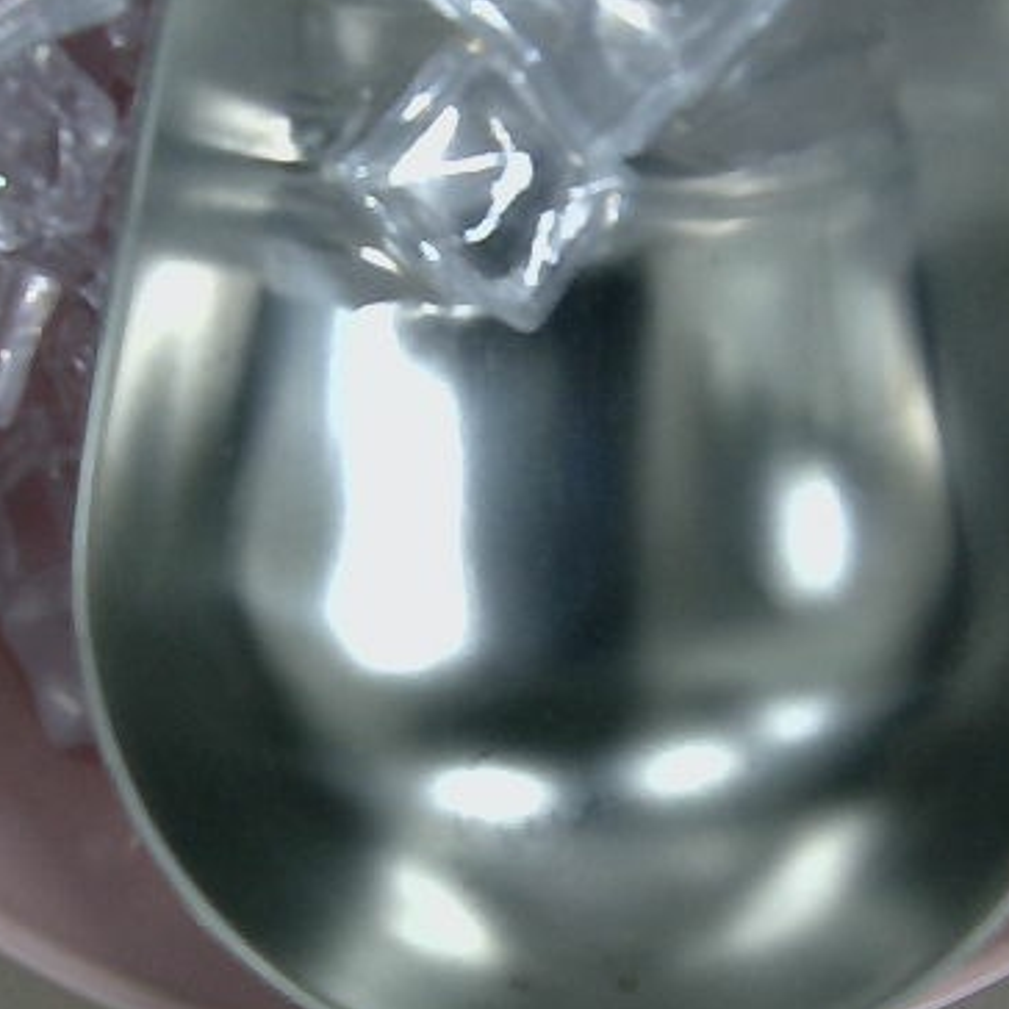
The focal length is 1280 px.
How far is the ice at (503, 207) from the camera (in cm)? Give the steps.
Actual size: about 2.6 cm
Edge pixels: (394, 105), (572, 272)
Size in pixels = sqrt((572 - 394)^2 + (272 - 105)^2) = 244 px
Depth = focal length * actual size / size in pixels = 1280 * 2.6 / 244 = 13.6 cm
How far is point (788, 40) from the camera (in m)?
0.137
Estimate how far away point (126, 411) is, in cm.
13.1
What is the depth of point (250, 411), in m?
0.138
